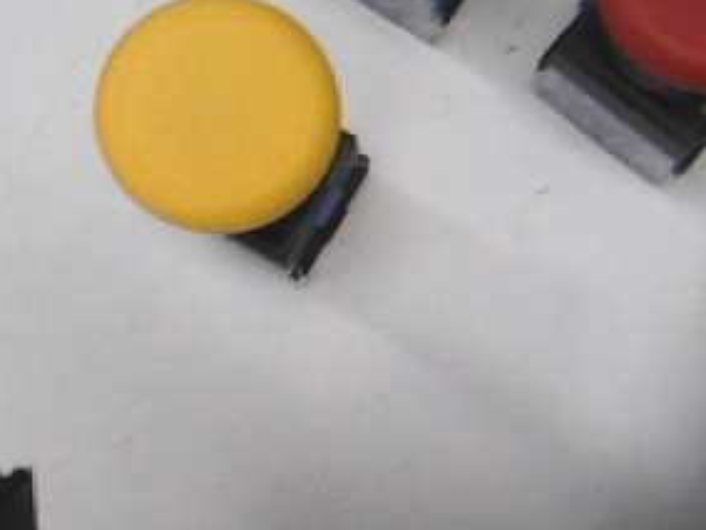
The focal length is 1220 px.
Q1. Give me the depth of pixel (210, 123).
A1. ~18.9 centimeters

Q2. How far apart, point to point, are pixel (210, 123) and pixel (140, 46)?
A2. ~1.7 centimeters

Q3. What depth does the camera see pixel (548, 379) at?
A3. ~25.5 centimeters

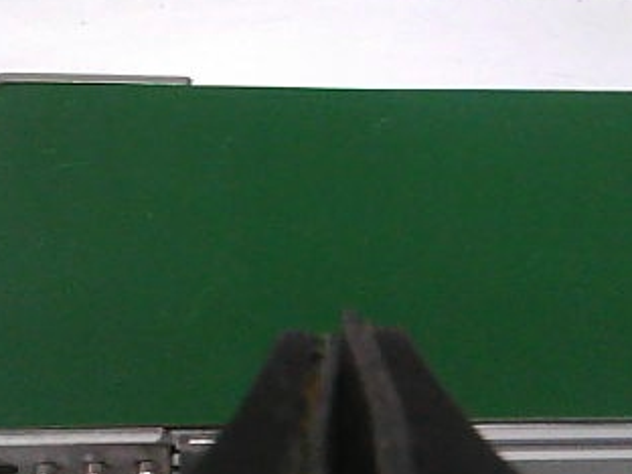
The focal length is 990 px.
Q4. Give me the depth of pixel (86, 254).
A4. ~33.5 centimeters

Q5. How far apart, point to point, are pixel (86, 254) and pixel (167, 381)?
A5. ~5.8 centimeters

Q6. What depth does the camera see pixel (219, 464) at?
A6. ~8.5 centimeters

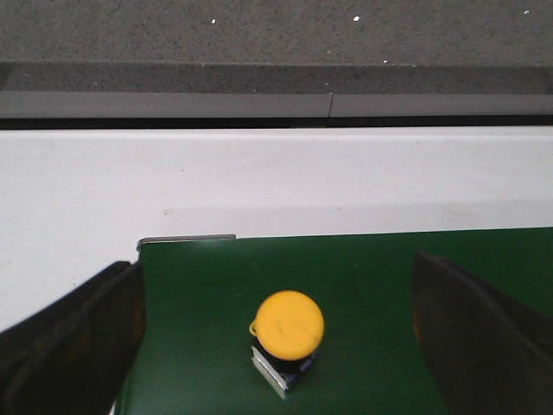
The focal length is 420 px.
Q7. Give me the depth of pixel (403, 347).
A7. ~30.3 centimeters

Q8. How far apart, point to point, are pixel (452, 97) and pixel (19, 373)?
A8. ~50.6 centimeters

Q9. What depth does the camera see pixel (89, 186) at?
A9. ~45.8 centimeters

